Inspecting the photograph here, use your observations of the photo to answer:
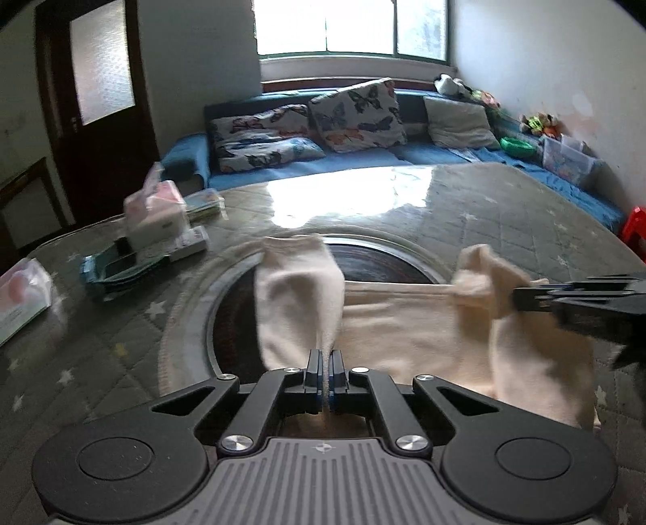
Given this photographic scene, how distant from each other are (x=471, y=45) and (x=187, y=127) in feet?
9.135

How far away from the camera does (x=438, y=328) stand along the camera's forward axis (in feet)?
0.832

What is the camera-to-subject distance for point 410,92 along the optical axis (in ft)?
6.190

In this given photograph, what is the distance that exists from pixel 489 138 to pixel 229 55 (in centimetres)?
197.0

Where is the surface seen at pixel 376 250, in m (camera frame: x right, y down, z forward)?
(0.062, -0.040, 0.354)

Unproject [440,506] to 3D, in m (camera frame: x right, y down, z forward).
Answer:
(0.020, 0.039, 0.039)

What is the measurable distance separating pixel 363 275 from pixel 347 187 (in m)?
0.229

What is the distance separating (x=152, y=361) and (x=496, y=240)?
1.420 ft

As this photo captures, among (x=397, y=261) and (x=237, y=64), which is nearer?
(x=397, y=261)

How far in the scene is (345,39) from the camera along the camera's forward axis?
2127 millimetres

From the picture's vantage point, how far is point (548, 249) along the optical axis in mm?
346

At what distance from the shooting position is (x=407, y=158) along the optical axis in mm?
1631

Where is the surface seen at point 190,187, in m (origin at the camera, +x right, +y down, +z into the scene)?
(-0.570, -0.412, 1.143)

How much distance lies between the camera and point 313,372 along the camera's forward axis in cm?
11.1

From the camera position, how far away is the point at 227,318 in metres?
0.276

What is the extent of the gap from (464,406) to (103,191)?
8.468ft

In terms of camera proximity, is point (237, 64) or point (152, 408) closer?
point (152, 408)

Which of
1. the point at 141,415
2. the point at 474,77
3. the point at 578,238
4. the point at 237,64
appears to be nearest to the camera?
the point at 141,415

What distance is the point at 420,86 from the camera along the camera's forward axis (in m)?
2.122

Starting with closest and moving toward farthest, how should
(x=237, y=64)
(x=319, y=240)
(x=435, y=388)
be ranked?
(x=435, y=388) → (x=319, y=240) → (x=237, y=64)

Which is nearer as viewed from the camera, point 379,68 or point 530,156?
point 530,156

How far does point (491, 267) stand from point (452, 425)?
23.3 cm

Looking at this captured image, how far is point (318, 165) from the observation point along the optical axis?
150.8cm
